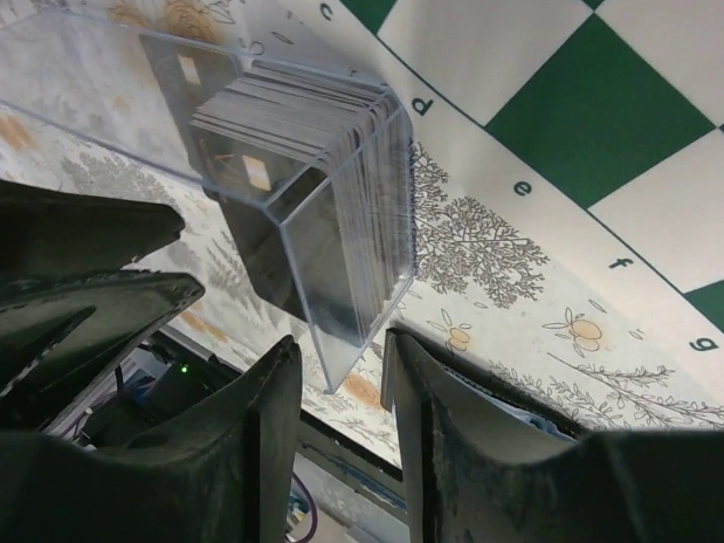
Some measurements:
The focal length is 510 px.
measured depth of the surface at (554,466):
4.0 centimetres
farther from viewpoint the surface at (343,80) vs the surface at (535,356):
The surface at (535,356)
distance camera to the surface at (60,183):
41.9 centimetres
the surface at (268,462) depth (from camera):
8.7 centimetres
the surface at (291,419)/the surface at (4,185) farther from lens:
The surface at (4,185)
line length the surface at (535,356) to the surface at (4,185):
20.6 centimetres
